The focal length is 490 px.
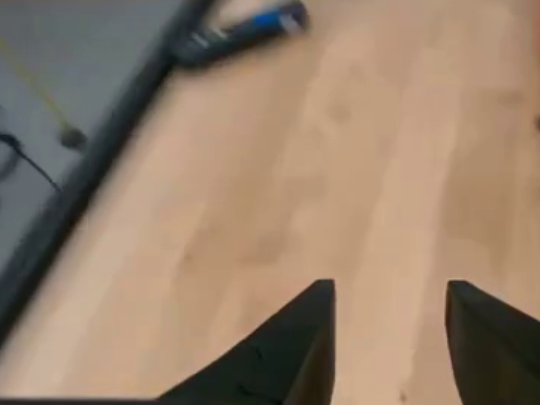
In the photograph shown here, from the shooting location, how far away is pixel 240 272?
1.175 feet

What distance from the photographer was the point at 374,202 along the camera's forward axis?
1.144 feet

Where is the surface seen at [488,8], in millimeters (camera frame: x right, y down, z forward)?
(200, -180, 422)

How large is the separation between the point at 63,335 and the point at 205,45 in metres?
0.294

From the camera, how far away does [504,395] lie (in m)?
0.071

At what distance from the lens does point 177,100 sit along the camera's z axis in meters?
0.501

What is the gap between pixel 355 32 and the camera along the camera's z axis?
18.42 inches

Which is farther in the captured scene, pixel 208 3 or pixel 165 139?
pixel 208 3

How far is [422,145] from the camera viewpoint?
36.2 cm

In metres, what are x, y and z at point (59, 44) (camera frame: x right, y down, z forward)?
(-0.965, -0.740, 2.483)

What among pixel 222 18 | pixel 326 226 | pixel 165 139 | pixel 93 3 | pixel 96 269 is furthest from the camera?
pixel 93 3

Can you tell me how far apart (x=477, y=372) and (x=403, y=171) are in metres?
0.286

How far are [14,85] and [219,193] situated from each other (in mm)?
2298

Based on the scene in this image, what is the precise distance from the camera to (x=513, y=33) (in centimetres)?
39.4

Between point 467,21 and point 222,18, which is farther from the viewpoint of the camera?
point 222,18

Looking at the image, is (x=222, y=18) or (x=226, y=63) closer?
(x=226, y=63)

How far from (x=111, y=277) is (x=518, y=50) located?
1.242 ft

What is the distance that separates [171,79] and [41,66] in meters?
2.158

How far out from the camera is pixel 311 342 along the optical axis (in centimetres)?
7.1

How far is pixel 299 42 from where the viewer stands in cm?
48.7

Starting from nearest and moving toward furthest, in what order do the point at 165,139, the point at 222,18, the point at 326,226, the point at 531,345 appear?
the point at 531,345 → the point at 326,226 → the point at 165,139 → the point at 222,18

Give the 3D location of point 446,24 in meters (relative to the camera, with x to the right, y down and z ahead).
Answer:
(0.163, -0.165, 0.430)

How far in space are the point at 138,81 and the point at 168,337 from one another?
274 millimetres
